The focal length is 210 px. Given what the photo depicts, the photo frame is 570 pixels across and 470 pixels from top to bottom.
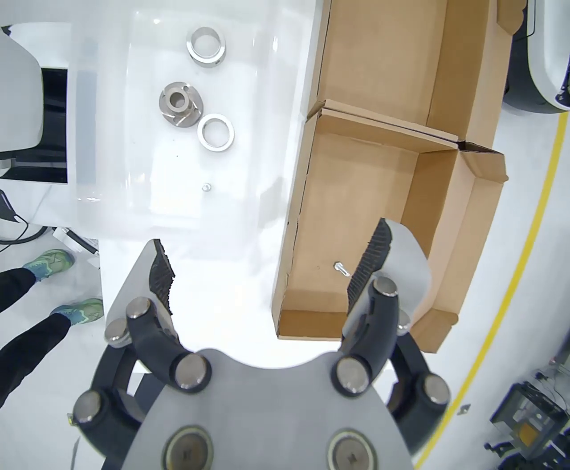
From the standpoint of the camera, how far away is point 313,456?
4.3cm

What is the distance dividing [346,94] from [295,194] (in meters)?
0.167

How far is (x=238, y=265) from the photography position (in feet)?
1.151

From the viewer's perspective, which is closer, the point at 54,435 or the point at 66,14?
the point at 66,14

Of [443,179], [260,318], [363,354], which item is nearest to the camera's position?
[363,354]

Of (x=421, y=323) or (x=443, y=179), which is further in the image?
(x=421, y=323)

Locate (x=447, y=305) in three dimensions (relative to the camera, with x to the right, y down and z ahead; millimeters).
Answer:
(403, 187, 479)

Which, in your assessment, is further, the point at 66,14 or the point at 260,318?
the point at 66,14

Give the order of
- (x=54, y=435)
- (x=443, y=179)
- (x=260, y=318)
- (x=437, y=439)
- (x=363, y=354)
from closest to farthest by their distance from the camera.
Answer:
1. (x=363, y=354)
2. (x=443, y=179)
3. (x=260, y=318)
4. (x=54, y=435)
5. (x=437, y=439)

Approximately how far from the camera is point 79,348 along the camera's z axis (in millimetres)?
1027

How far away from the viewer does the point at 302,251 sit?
0.359 meters

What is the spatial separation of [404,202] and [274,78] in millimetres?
289

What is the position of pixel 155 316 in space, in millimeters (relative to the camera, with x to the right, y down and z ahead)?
(-42, 32, 76)

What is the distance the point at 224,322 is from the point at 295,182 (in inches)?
10.45

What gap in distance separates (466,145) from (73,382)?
1815mm

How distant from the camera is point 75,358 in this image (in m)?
1.036

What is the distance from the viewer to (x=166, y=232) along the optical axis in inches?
12.70

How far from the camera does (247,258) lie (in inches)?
13.79

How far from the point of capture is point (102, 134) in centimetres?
28.3

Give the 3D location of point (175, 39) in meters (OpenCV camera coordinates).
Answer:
(-0.129, -0.242, 0.269)

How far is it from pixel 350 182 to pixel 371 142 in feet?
0.230

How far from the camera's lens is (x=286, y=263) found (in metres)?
0.317

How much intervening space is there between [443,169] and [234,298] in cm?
38.8
